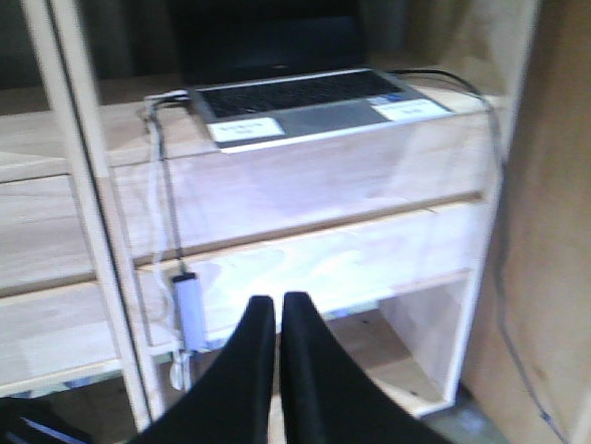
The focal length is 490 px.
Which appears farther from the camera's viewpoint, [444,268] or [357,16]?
[444,268]

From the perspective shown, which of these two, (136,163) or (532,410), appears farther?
(532,410)

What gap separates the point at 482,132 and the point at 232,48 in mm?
392

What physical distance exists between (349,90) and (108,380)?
827 mm

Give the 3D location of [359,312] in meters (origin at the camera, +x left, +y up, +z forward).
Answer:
(-0.165, -0.234, 1.297)

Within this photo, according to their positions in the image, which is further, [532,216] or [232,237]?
[532,216]

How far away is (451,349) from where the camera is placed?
1.03 metres

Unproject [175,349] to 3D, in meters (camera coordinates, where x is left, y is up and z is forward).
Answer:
(0.176, -0.186, 0.728)

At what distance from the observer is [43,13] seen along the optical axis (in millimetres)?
471

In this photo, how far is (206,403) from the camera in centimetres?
7.4

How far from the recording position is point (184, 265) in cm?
66.8

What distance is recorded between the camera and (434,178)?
75.7 cm

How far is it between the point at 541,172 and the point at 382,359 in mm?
547

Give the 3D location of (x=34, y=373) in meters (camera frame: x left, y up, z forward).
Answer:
(0.357, -0.207, 0.680)

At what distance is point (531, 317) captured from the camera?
3.203ft

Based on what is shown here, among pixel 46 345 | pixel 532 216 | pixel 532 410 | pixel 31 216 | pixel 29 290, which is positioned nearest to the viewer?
pixel 31 216

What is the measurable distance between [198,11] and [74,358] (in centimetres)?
52.4

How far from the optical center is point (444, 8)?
0.82 metres

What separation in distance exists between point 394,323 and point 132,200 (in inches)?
32.21

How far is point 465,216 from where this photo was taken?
2.662ft

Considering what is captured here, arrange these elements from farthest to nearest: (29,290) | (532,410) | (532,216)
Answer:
1. (532,410)
2. (532,216)
3. (29,290)

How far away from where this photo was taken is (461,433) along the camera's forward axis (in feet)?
3.75

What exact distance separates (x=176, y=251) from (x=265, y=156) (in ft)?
0.57
